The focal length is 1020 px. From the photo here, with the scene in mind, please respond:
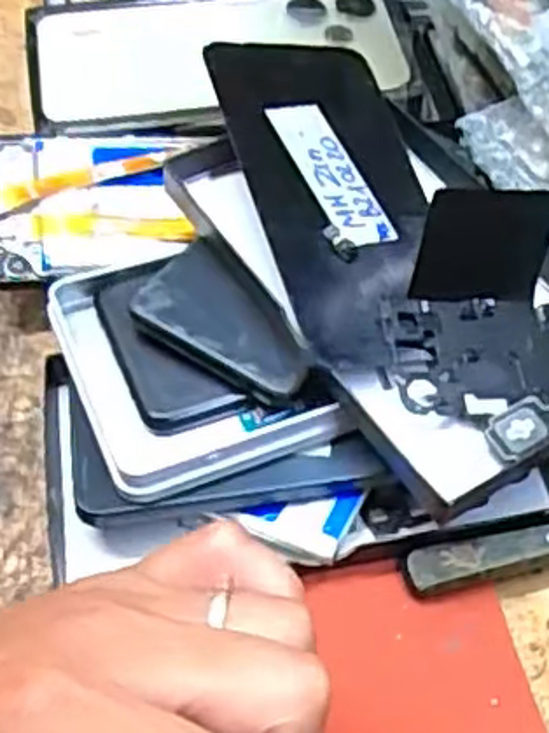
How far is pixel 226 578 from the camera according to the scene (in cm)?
25.9

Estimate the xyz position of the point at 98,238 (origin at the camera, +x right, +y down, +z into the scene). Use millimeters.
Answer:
(-70, -52, 420)

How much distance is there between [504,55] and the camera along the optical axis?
14.52 inches

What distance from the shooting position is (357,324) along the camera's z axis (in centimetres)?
35.3

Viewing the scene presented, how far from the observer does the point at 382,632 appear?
0.34 m

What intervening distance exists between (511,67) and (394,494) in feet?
0.54

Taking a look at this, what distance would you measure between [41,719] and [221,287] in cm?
19.8

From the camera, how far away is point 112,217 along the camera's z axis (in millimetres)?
419

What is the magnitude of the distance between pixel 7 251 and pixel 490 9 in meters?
0.21

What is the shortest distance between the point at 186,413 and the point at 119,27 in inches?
8.41

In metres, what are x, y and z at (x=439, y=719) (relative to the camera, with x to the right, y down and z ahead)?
(0.053, 0.113, 0.325)

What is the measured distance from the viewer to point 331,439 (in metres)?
0.36

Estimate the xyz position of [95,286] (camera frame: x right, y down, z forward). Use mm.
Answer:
(-68, -31, 398)

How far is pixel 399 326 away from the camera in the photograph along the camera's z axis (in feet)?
1.17

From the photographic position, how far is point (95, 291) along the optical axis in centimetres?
39.7

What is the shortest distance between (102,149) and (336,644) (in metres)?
0.23

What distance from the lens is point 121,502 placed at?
343 millimetres

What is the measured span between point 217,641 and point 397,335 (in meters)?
0.15
